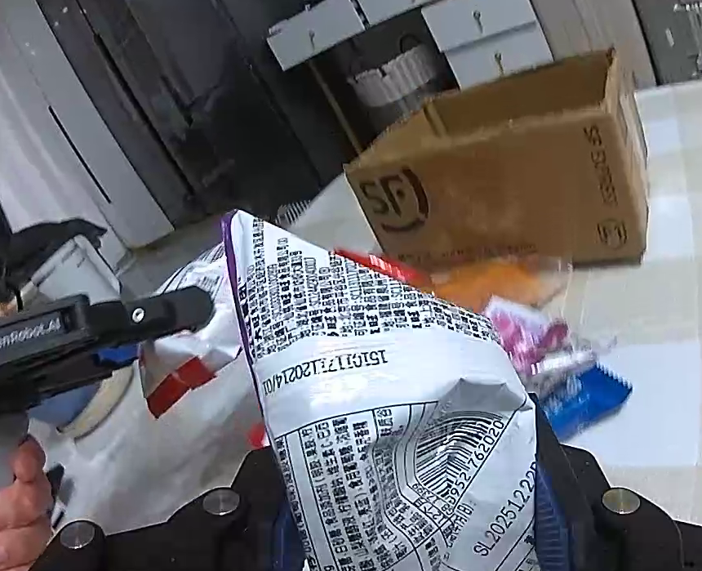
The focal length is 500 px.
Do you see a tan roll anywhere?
no

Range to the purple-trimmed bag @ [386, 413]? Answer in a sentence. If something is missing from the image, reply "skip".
That's 9cm.

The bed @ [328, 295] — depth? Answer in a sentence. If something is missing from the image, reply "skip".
skip

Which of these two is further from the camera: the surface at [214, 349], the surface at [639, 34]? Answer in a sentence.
The more distant is the surface at [639, 34].

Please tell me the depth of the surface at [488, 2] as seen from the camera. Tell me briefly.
Somewhere near 170cm.

